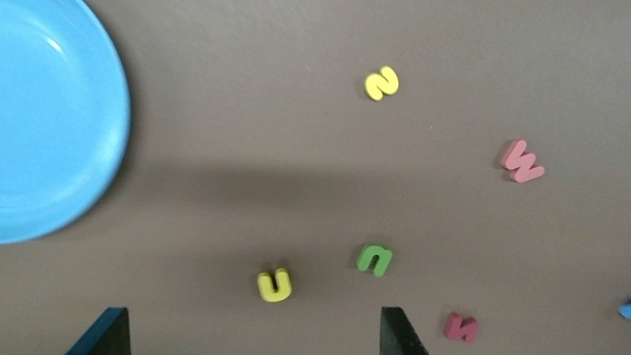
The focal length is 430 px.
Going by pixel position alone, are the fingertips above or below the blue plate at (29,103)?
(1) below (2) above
1
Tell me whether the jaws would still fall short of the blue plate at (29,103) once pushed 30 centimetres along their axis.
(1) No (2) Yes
1
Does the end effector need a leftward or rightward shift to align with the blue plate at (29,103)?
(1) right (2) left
2
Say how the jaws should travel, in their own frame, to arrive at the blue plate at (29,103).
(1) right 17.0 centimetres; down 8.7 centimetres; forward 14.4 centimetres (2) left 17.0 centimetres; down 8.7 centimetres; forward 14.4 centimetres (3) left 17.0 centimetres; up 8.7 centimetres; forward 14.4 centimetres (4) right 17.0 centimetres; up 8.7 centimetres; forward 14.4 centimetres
3
